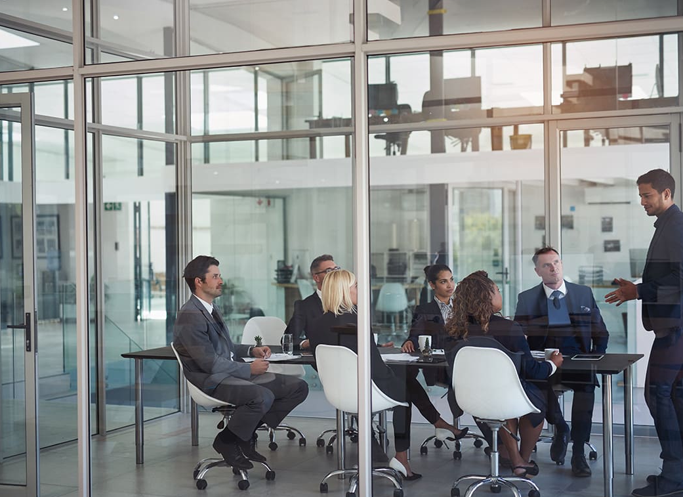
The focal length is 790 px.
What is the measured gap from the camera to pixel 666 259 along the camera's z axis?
3.88 meters

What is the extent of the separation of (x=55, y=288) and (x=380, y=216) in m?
2.66

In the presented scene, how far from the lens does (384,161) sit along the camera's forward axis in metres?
4.31

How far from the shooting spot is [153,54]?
4.62 meters

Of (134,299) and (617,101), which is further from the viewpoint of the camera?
(134,299)

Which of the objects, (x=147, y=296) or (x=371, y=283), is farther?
(x=147, y=296)

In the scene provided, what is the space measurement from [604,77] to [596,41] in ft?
0.62

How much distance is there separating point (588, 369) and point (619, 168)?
110 cm

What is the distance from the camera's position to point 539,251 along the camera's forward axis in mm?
4841

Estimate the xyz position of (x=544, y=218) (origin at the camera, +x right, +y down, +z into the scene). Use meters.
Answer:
(1.21, -0.18, 4.71)

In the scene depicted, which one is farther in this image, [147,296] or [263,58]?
[147,296]

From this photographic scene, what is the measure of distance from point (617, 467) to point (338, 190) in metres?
2.05

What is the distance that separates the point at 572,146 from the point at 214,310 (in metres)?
2.26

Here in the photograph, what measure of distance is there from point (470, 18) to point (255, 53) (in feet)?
3.91

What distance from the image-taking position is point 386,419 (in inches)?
169

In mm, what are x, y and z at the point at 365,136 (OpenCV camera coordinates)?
(129, -593, 4213)

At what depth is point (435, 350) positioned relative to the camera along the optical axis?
4.41m

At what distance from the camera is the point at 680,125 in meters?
3.88

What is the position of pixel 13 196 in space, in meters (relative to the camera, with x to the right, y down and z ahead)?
(-2.11, -0.33, 5.12)

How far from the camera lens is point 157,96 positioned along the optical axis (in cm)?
482

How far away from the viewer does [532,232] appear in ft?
16.1
